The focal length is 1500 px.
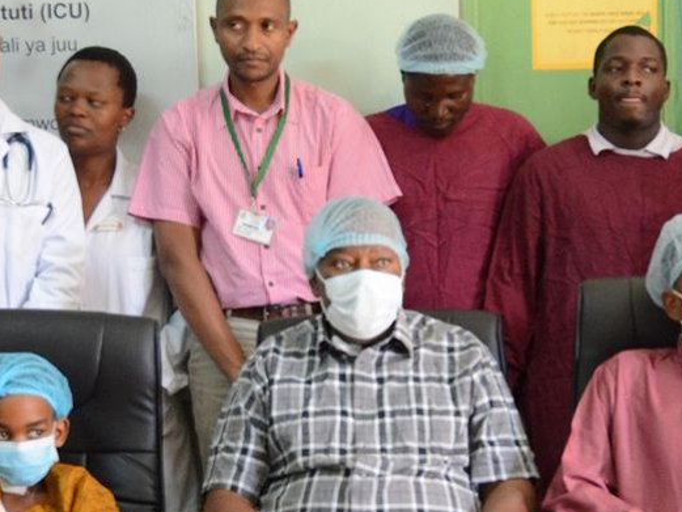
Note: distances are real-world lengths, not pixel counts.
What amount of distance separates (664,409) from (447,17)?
1.38 meters

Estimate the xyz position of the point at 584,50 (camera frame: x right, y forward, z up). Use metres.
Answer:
(0.71, 4.36, 0.60)

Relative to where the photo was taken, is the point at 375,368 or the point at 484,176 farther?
the point at 484,176

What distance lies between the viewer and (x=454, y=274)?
150 inches

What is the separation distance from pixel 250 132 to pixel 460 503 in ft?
4.20

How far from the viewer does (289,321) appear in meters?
3.09

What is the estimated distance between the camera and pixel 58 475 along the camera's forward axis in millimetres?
2931

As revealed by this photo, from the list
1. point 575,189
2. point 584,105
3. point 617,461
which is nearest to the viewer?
point 617,461

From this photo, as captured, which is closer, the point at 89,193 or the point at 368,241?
the point at 368,241

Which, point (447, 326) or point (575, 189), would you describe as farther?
point (575, 189)

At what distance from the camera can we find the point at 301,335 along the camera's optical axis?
2.99m

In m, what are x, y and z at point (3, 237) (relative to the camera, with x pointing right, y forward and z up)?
(-0.79, 3.65, 0.04)

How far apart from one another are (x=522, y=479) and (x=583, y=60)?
72.6 inches

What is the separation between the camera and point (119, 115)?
4.15 metres

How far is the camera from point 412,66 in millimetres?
3793

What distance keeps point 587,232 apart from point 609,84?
0.38 meters

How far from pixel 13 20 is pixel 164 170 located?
1.06 meters

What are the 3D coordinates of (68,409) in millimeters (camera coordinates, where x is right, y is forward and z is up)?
(-519, 2970, -295)

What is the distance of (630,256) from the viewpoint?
3.60 meters

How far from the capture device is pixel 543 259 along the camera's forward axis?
12.3 feet

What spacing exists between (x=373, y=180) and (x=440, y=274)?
31 centimetres

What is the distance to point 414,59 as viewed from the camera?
3.79 metres

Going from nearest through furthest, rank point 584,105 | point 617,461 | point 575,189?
point 617,461
point 575,189
point 584,105
